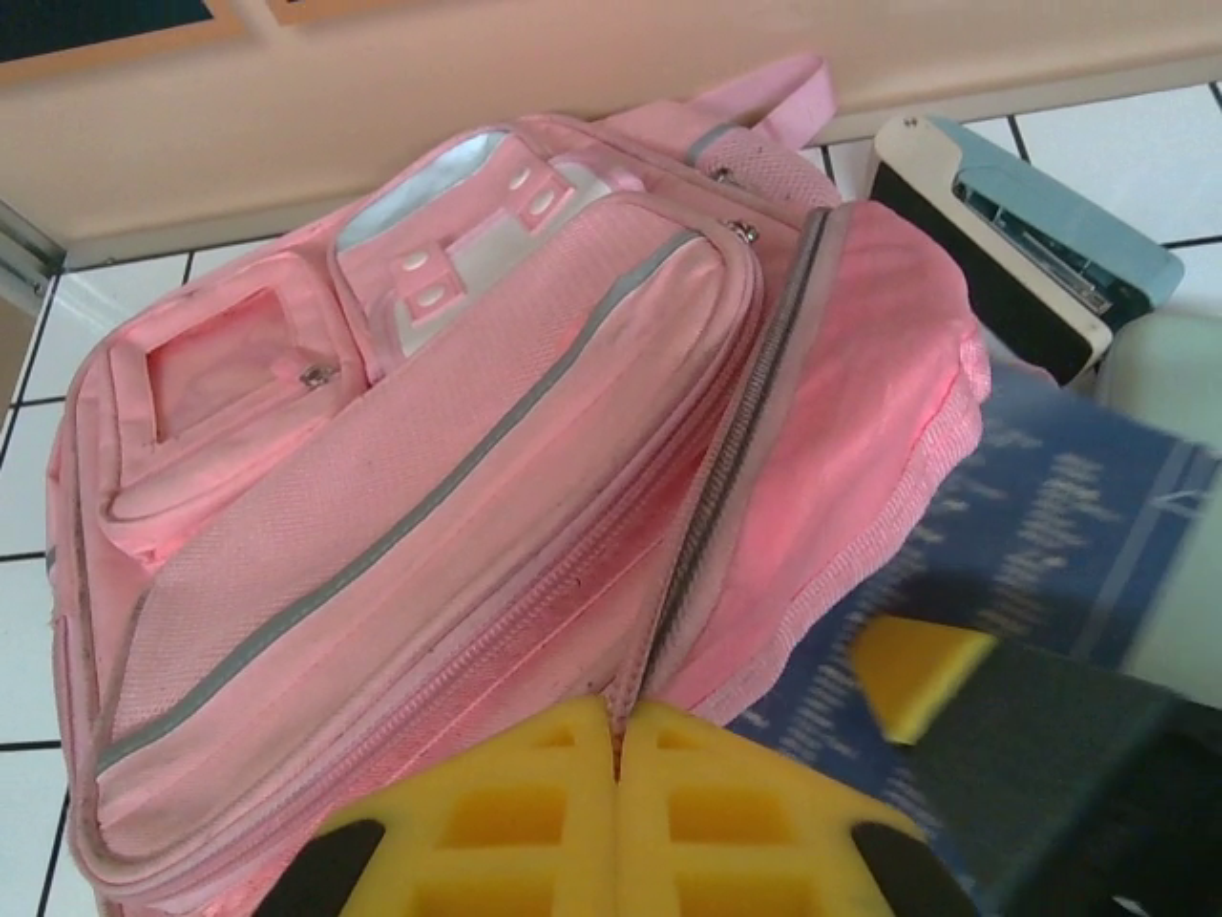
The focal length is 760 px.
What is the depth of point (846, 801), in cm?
6.7
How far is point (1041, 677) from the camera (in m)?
0.164
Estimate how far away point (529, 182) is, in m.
0.354
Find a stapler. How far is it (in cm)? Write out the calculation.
Position in the image: (1012, 249)
Opposite edges: (877, 169), (1125, 324)
Apparent size = √((1125 − 877)² + (324 − 169)²) = 292 px
Actual size ≈ 13.3 cm
Distance = focal length × actual size ÷ apparent size = 760 × 13.3 ÷ 292 = 34.6 cm
